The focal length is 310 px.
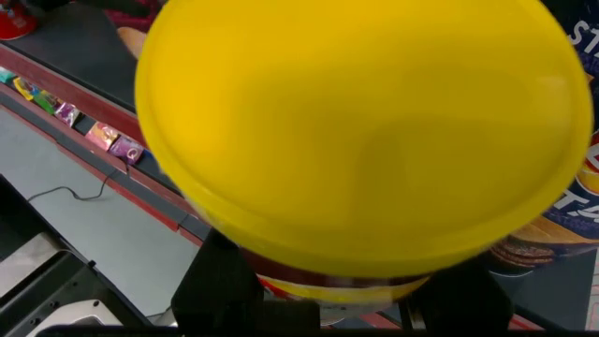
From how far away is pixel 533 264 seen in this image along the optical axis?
20.3 centimetres

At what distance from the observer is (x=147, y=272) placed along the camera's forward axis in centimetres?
119.0

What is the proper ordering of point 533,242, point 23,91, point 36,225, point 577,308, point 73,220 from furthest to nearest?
point 73,220 > point 23,91 > point 36,225 > point 577,308 > point 533,242

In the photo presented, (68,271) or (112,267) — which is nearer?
(68,271)

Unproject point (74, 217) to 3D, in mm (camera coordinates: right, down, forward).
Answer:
(-985, 202, 1357)

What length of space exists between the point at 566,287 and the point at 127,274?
4.378 feet

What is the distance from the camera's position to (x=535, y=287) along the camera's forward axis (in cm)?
23.9

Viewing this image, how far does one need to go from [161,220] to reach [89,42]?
2.913ft

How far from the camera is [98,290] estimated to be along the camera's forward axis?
0.436m

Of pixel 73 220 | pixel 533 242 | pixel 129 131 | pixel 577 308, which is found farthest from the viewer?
pixel 73 220

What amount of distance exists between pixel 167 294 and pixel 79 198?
0.653m

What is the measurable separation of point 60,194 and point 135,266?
56.8 cm

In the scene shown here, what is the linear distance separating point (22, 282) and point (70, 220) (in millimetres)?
1115

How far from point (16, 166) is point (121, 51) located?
1.505 metres

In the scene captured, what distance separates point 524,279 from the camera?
242 mm

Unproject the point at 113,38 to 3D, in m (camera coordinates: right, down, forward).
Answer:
(-0.290, -0.209, 0.482)

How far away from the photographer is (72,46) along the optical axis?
48.4cm

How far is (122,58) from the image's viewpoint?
1.487 ft

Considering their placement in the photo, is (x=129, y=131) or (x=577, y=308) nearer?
(x=577, y=308)

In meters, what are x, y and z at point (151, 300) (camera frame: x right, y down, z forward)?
(-0.543, 0.475, 1.141)

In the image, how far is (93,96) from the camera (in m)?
0.421

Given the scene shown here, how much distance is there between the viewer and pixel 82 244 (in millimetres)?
1296

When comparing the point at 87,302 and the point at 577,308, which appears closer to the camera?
the point at 577,308
